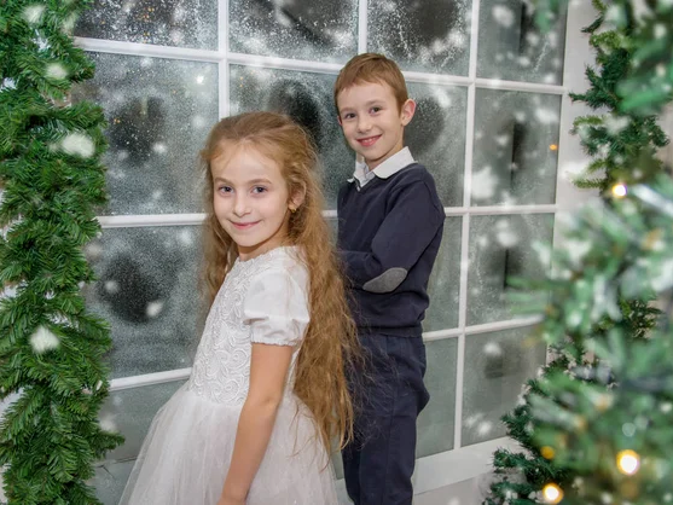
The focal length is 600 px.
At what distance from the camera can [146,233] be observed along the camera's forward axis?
1.46 meters

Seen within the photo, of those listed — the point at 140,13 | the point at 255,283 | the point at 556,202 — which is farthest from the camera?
the point at 556,202

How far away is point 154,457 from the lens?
1.19m

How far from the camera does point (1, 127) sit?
107 cm

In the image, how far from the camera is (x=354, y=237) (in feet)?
4.83

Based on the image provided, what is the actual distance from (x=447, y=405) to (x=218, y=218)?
3.83 feet

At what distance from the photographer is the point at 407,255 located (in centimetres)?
135

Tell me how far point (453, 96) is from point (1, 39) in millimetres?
1249

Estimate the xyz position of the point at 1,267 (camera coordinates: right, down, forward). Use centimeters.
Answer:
(-62, 3, 111)

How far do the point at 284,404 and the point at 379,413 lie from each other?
335mm

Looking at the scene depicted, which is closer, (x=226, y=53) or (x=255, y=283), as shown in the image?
(x=255, y=283)

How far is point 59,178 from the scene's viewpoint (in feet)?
3.64

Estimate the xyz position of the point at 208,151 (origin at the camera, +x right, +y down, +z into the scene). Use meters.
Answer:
(-0.25, -0.20, 1.18)

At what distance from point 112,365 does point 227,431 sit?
0.46 metres

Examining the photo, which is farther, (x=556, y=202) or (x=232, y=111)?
(x=556, y=202)

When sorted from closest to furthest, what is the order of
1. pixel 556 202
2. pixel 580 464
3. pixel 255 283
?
pixel 580 464
pixel 255 283
pixel 556 202

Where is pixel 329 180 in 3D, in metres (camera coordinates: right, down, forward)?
(-0.02, -0.20, 1.69)

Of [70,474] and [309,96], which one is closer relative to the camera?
[70,474]

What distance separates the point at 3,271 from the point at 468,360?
57.0 inches

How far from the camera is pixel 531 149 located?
2.05 meters

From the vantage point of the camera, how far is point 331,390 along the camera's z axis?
4.07 ft

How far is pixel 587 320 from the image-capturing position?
0.54m

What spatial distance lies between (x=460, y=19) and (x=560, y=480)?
1.36 m
